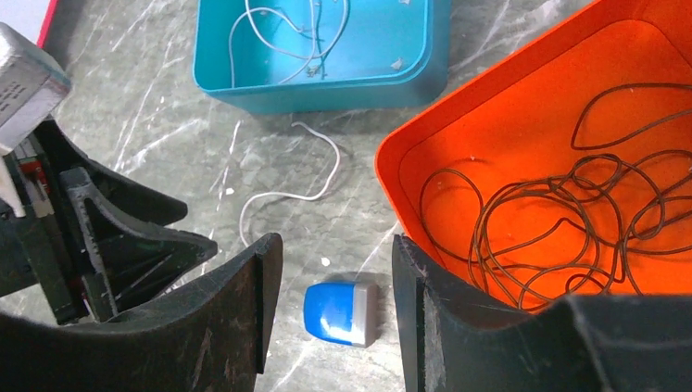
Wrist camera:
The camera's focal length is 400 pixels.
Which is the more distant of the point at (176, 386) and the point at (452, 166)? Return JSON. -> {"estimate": "point at (452, 166)"}
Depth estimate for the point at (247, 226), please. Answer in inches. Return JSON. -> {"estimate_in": 13.8}
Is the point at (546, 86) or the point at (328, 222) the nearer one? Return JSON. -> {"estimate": "point at (546, 86)"}
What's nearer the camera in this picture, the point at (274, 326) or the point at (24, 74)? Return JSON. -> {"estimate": "point at (24, 74)"}
